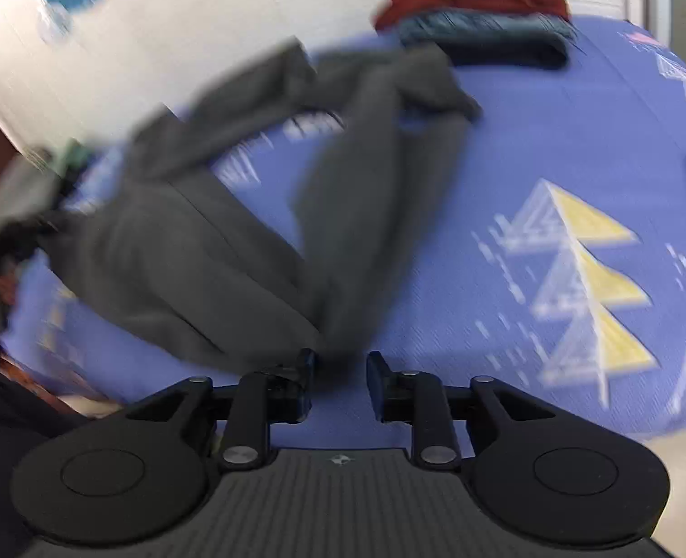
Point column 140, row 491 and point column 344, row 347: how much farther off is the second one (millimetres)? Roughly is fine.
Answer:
128
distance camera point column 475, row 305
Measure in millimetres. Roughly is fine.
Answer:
179
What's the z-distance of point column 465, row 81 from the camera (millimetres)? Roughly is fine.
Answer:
297
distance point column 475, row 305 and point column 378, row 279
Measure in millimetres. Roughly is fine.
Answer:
58
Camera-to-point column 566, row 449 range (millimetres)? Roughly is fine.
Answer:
50
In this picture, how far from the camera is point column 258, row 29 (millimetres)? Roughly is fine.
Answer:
498
